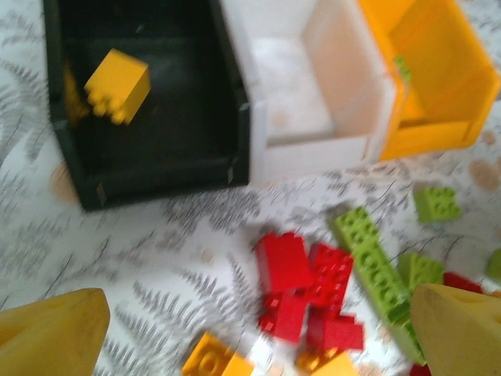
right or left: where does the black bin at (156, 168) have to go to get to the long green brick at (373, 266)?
right
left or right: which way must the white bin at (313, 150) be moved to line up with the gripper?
left
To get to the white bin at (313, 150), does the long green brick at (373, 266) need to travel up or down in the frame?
up
